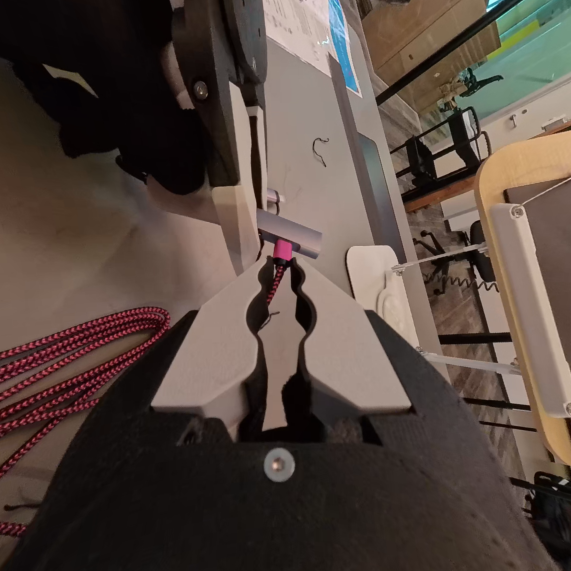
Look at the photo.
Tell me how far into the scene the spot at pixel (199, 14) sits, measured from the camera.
The range from the camera to the spot at pixel (199, 14) is 9 centimeters.
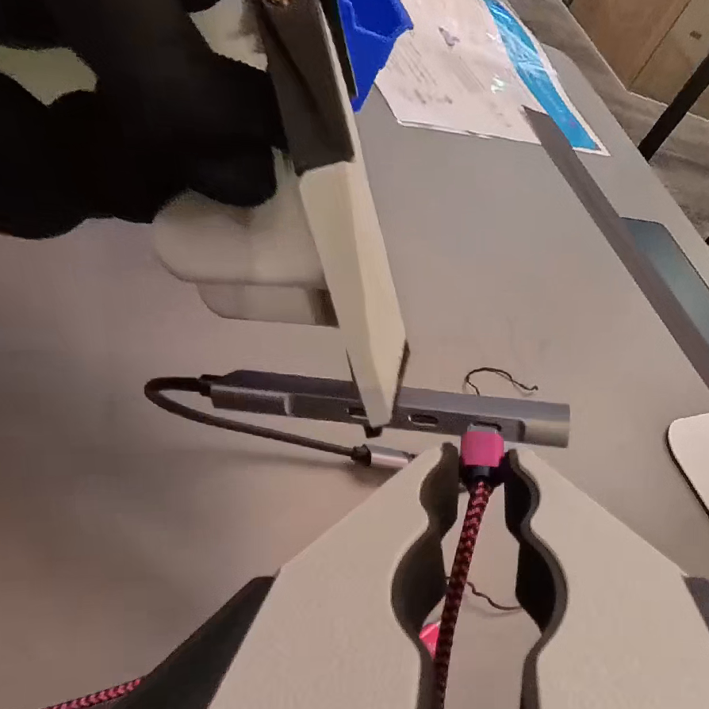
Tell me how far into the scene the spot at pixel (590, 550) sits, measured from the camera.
The range from the camera to the spot at pixel (590, 550) is 9 centimeters.
